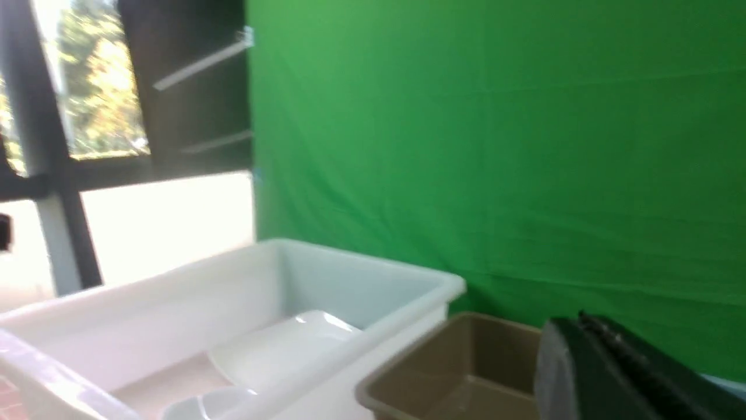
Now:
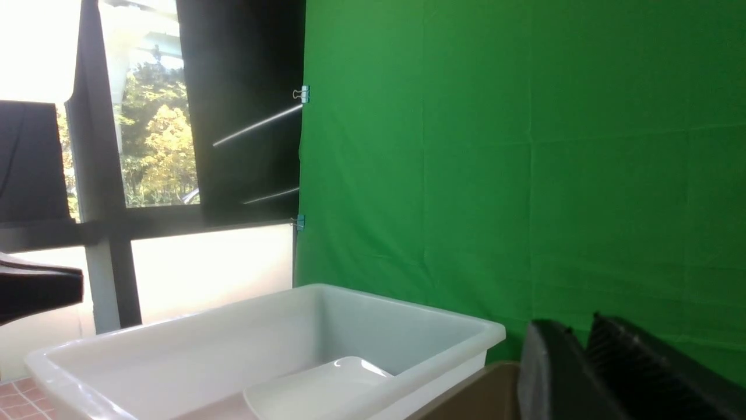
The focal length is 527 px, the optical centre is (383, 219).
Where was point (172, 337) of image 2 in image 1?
[130, 299]
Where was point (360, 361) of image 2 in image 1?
[324, 316]
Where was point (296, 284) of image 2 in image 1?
[257, 237]
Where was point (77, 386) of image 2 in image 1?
[34, 356]
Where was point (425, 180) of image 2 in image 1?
[385, 133]
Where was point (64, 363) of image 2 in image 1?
[18, 331]
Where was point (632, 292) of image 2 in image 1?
[585, 244]
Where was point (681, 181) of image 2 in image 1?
[635, 136]
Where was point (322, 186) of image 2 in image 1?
[280, 139]
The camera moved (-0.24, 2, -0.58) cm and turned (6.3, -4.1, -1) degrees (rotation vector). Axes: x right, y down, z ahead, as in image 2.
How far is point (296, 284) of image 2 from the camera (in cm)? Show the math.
Same point in image 1: (257, 237)
Lens distortion: small
Corrected for the turn = (257, 237) rotated by (-6.3, 4.1, 1) degrees = (294, 293)
Parallax in y = 293 - 284 = 9 px, too small to triangulate
Depth by eye ≈ 108.3 cm
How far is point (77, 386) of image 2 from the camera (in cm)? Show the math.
Same point in image 1: (34, 356)
Lens distortion: small
Corrected for the turn = (34, 356) rotated by (-6.3, 4.1, 1) degrees = (73, 407)
Parallax in y = 407 - 386 = 21 px
Pixels from centre = 407 - 219 = 188 px
Depth = (focal length * move down - pixels from centre * move ahead) / parallax = (527 * 2 - 188 * (-0.58)) / 21 = (1054 - (-109.04)) / 21 = 1163.04 / 21 = 55.4 cm
